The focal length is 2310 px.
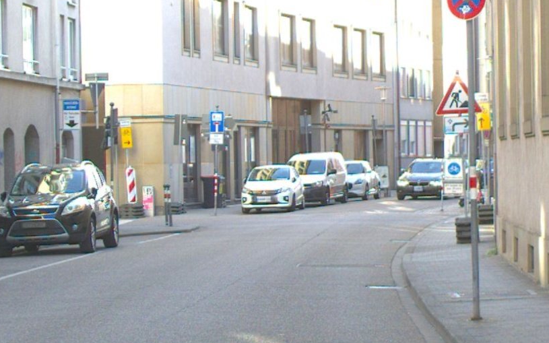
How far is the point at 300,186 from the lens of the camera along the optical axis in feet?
237

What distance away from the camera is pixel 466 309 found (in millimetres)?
22725

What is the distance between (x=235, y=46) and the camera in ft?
254

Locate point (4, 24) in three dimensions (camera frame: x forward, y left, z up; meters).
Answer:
(48.37, 5.67, 3.06)

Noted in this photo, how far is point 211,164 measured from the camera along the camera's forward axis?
74.4 meters

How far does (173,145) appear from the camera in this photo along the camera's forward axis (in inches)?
2793

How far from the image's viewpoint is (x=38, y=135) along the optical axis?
51.4 metres

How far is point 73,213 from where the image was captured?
41.8m

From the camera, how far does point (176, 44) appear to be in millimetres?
70903

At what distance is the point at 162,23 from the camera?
7097cm
